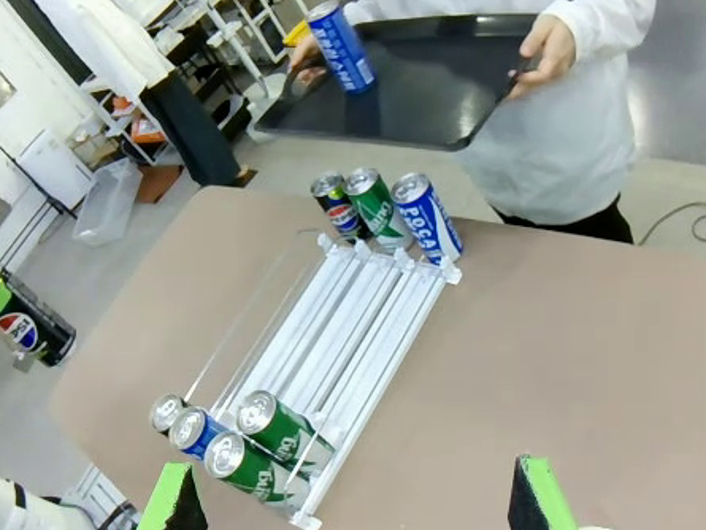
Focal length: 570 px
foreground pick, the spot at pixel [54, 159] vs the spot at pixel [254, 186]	The spot at pixel [254, 186]
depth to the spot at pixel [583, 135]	0.77m
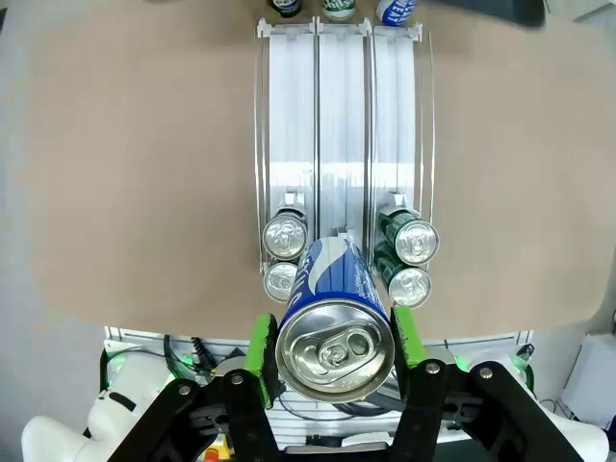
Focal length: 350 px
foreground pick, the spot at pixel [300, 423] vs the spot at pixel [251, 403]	The spot at pixel [251, 403]
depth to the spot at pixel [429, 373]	0.10m
